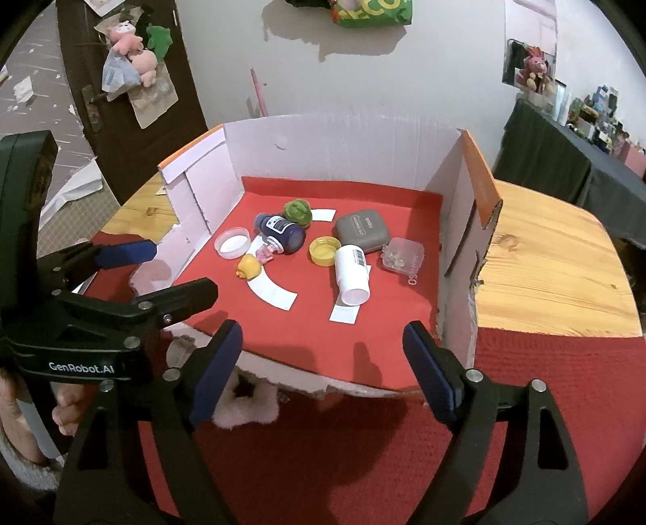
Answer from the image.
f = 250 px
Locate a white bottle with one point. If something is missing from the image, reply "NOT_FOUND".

352,275

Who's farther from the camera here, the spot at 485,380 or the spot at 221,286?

The spot at 221,286.

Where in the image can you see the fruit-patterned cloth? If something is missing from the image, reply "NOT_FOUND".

NOT_FOUND

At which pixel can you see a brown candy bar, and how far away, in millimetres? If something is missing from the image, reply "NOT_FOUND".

NOT_FOUND

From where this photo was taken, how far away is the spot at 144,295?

About 92 mm.

